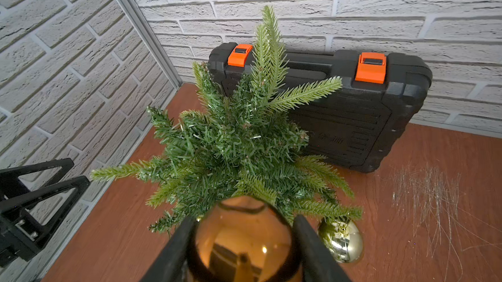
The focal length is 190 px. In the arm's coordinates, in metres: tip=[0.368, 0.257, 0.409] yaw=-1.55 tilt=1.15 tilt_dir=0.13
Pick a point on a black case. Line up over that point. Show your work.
Black case: pixel (367, 115)
Spot straight below the gripper: (290, 269)
Offset right in the image ~ 0.161 m
Offset up in the image ~ 0.182 m
Image right, in the arm's axes = (cos(yaw), sin(yaw)) = (cos(-1.55), sin(-1.55)) = (0.021, -1.000)
Image up, in the arm's axes = (-sin(yaw), cos(yaw)) = (1.000, 0.021)
Move = offset right * image right + offset up * image up = 0.161 * (0.021, -1.000) + 0.182 * (1.000, 0.021) = (0.185, -0.157) m
Goal = tip + move = (0.368, 0.257) + (0.185, -0.157) = (0.553, 0.100) m
Distance to move = sqrt(0.185**2 + (-0.157)**2) = 0.243 m
Lined up before moving (within 0.02 m)? 0.243 >= 0.02, so no
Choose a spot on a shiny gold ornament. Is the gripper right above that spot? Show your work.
Shiny gold ornament: pixel (340, 240)
Spot straight below the gripper: (290, 269)
Offset right in the image ~ 0.075 m
Offset up in the image ~ 0.019 m
Image right, in the arm's axes = (cos(yaw), sin(yaw)) = (cos(-1.55), sin(-1.55)) = (0.021, -1.000)
Image up, in the arm's axes = (-sin(yaw), cos(yaw)) = (1.000, 0.021)
Move = offset right * image right + offset up * image up = 0.075 * (0.021, -1.000) + 0.019 * (1.000, 0.021) = (0.021, -0.075) m
Goal = tip + move = (0.368, 0.257) + (0.021, -0.075) = (0.389, 0.182) m
Distance to move = sqrt(0.021**2 + (-0.075)**2) = 0.078 m
Lined up (within 0.02 m)? 0.078 >= 0.02, so no
